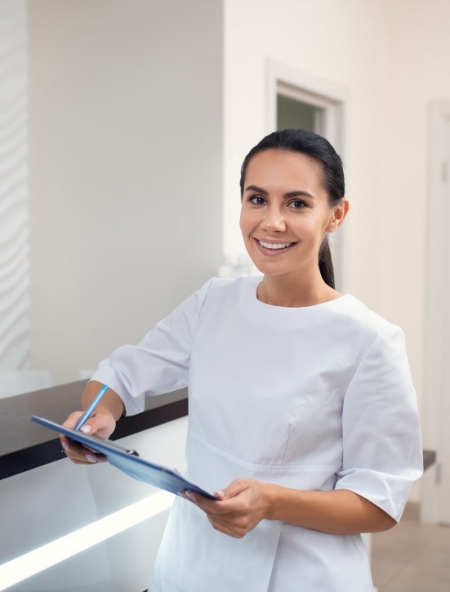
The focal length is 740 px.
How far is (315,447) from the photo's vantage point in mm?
1206

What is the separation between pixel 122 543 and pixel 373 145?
3039 millimetres

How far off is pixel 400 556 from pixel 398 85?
262 cm

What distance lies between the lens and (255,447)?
121cm

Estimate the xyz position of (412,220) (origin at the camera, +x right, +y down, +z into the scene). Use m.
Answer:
(1.08, -0.44, 4.33)

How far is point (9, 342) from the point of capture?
3.44 m

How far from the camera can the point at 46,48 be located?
3341 mm

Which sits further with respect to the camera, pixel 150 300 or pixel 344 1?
pixel 344 1

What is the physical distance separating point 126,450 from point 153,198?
6.93 ft

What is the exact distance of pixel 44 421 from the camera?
3.55ft

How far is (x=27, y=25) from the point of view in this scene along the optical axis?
11.1ft

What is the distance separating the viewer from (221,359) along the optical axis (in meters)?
1.31

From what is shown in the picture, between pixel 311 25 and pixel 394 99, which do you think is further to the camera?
pixel 394 99

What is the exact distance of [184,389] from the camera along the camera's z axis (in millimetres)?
2142

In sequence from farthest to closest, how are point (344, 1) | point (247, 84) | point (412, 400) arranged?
point (344, 1) > point (247, 84) > point (412, 400)

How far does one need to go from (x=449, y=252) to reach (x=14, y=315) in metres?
2.41

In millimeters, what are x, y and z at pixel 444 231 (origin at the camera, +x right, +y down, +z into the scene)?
(1248, -366, 4238)

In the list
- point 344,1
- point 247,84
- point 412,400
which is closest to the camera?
point 412,400

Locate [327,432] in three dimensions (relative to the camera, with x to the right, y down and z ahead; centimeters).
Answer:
(17, 22, 120)

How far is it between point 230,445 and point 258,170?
0.46 m

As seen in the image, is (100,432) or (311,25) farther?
(311,25)

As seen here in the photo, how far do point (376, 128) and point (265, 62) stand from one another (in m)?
1.37

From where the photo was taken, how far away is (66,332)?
3399mm
